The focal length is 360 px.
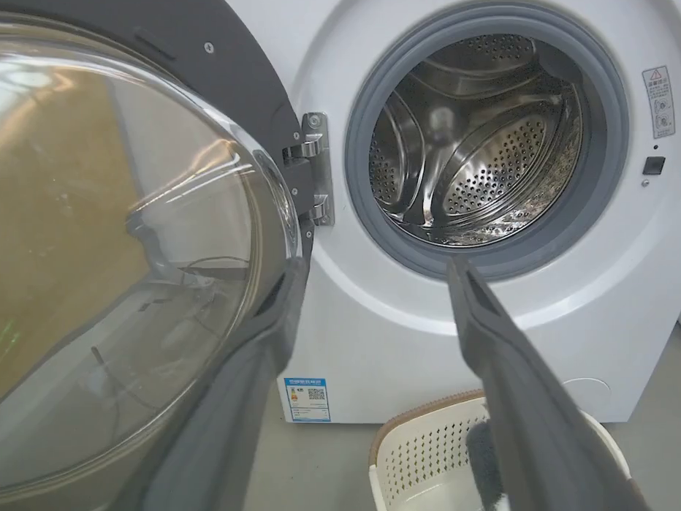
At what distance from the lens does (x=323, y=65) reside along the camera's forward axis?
15.33 inches

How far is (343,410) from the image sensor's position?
0.62 m

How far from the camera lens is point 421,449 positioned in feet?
1.72

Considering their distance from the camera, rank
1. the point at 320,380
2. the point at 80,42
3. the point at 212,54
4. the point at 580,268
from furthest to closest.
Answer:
1. the point at 320,380
2. the point at 580,268
3. the point at 212,54
4. the point at 80,42

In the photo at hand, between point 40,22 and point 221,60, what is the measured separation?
11.3 centimetres

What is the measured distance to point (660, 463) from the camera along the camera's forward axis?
518 millimetres

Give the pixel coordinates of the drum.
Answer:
(481,161)

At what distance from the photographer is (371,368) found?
1.847ft

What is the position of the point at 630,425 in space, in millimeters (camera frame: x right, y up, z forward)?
(525, -311, 586)

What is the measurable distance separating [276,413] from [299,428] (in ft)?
0.18

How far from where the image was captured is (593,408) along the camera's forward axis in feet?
1.80

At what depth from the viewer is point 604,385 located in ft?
1.72

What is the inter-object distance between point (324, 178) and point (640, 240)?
0.42 m

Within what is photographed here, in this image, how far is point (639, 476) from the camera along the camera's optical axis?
0.50m

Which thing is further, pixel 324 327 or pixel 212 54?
pixel 324 327

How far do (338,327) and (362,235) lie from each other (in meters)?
0.15

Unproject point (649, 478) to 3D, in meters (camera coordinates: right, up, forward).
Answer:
(0.488, -0.357, 0.502)

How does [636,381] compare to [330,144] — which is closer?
[330,144]
